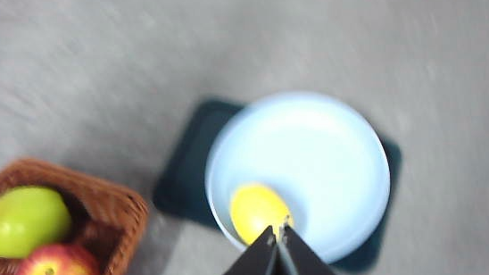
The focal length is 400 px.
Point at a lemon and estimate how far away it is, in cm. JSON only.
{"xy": [256, 209], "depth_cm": 39.4}
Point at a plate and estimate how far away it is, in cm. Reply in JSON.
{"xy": [325, 159], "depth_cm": 46.3}
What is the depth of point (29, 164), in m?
0.447
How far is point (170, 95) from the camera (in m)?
0.546
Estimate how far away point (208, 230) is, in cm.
45.6
